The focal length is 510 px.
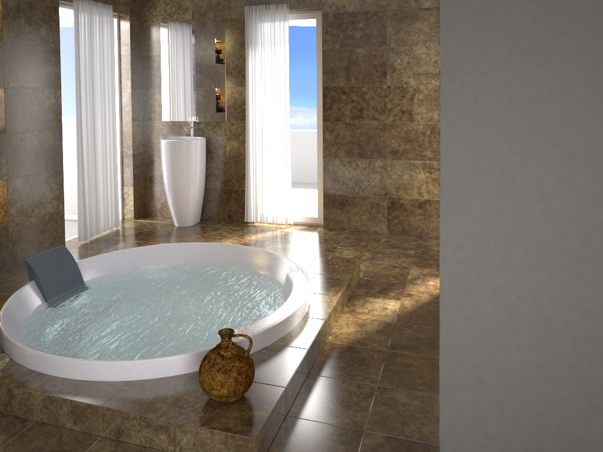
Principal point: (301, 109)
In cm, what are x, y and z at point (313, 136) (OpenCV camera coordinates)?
(18, 42, 777)

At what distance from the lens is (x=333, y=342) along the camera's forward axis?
2797 mm

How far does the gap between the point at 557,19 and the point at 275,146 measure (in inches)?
170

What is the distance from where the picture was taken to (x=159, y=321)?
9.51 feet

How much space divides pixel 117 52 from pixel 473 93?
5063 millimetres

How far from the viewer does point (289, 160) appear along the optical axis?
5.16 m

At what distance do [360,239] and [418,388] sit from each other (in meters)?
2.34

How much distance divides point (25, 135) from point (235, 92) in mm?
1987

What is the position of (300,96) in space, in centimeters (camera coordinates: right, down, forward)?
(-4, -51, 2020)

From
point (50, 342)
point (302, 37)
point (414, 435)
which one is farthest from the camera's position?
point (302, 37)

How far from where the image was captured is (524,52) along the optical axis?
0.96 meters

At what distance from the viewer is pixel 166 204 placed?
562 centimetres

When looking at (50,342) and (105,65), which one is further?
(105,65)

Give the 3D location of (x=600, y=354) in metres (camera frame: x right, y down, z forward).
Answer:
(0.55, 0.45, 0.94)

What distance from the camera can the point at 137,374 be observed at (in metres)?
2.23

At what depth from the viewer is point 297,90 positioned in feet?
66.1

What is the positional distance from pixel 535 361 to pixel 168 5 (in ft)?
17.0

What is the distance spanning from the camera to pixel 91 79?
4.82 metres

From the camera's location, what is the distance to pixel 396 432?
6.74 ft

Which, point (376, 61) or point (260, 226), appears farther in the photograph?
point (260, 226)

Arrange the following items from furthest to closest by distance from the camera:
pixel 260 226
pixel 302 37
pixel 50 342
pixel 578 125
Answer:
pixel 302 37, pixel 260 226, pixel 50 342, pixel 578 125

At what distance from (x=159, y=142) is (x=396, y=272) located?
9.88ft

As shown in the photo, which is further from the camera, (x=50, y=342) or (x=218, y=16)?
(x=218, y=16)
